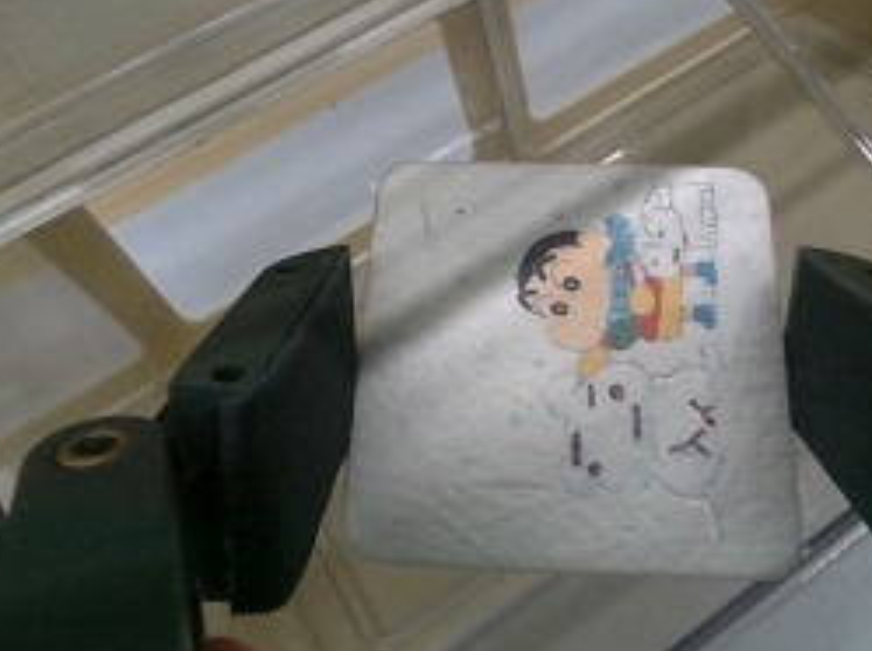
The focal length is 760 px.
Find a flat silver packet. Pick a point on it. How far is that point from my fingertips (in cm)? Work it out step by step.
Where the fingertips would meet: pixel (583, 348), depth: about 11.4 cm
Flat silver packet: pixel (572, 365), depth: about 8.9 cm
Ahead = object depth - fingertip depth = 8.9 - 11.4 = -2.5 cm
Right of the fingertips: about -0.3 cm
Down from the fingertips: about 0.0 cm
Total distance = sqrt(ahead^2 + right^2 + down^2) = sqrt((-2.5)^2 + (-0.3)^2 + 0.0^2) = 2.5 cm
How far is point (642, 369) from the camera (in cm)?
8.9
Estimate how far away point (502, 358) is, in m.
0.09
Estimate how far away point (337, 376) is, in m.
0.09
